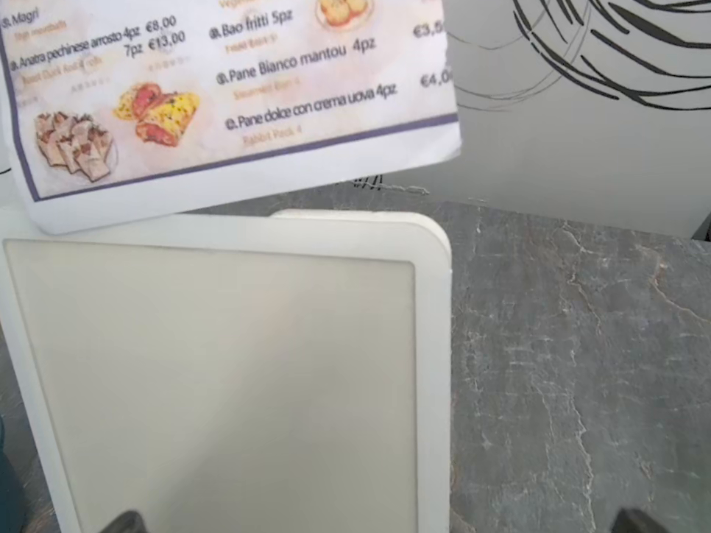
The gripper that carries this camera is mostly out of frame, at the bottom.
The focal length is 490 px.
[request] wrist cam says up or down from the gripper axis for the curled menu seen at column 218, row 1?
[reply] Up, in its own frame.
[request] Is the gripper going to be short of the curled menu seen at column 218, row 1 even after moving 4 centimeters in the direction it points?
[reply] yes
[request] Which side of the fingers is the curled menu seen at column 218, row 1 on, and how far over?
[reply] My estimate is 4.4 centimeters to the left.
